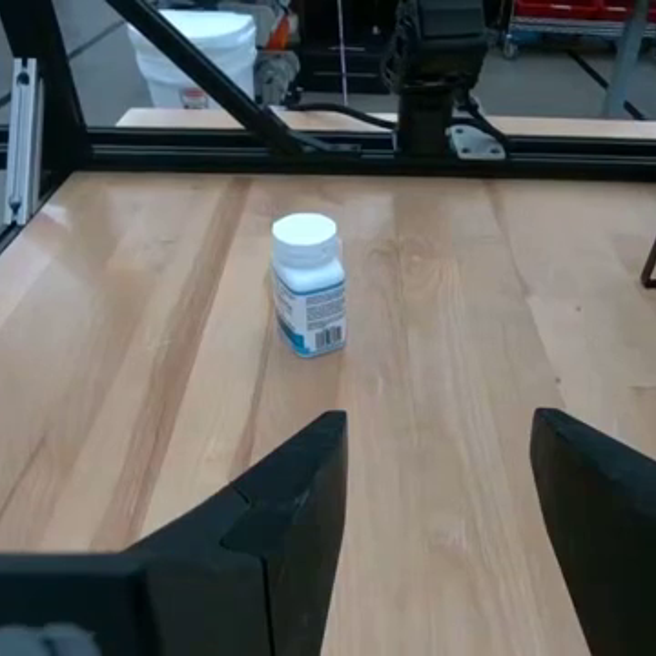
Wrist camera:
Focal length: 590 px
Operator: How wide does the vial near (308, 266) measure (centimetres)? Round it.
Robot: 4 cm
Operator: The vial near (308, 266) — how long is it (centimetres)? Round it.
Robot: 9 cm
